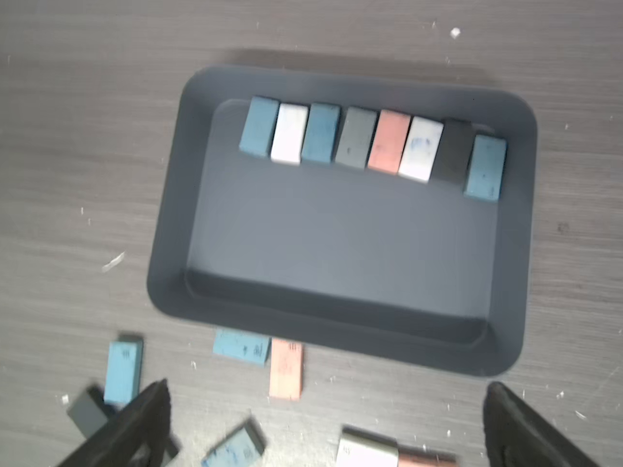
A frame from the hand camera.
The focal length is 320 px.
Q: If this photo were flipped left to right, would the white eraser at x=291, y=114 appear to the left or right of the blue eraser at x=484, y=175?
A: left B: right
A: B
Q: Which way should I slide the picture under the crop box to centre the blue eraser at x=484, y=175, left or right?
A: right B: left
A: B
